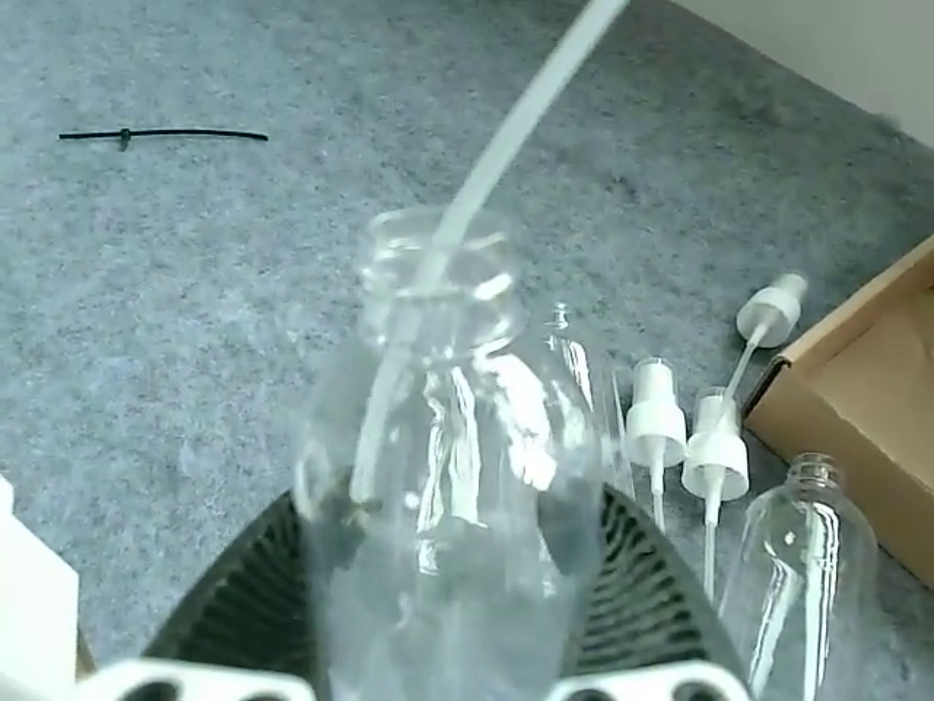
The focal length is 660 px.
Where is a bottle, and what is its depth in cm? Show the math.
Pixel: (799, 592)
Endpoints: (728, 577), (874, 577)
Size in the image = 874 - 728 = 146 px
Physical size ~ 5.3 cm
Depth = focal length * physical size / size in the image = 660 * 5.3 / 146 = 24.0 cm
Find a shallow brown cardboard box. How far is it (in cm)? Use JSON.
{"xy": [848, 393], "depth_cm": 28.2}
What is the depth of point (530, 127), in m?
0.385
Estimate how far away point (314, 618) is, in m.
0.095
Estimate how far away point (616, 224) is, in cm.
34.4
